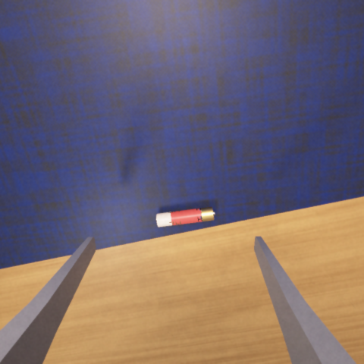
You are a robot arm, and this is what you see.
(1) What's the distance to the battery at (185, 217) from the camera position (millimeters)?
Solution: Roughly 202 millimeters from the viewpoint.
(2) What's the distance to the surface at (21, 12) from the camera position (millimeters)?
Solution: Roughly 161 millimeters from the viewpoint.
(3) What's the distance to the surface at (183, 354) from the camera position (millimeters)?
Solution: Roughly 274 millimeters from the viewpoint.
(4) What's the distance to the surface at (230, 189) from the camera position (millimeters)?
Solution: Roughly 203 millimeters from the viewpoint.
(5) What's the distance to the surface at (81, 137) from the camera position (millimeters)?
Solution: Roughly 189 millimeters from the viewpoint.
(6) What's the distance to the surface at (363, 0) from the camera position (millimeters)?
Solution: Roughly 156 millimeters from the viewpoint.
